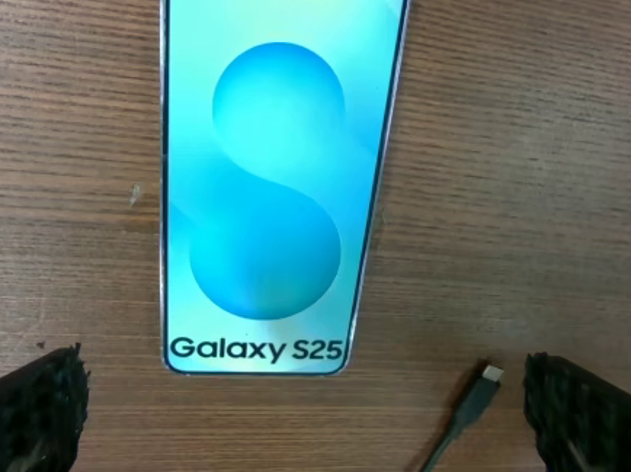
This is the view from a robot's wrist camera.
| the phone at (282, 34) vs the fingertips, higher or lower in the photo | Higher. |
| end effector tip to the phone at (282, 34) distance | 95 mm. |
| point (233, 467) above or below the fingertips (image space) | Below. |
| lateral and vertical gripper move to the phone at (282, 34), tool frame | Left by 9 mm, up by 59 mm. |
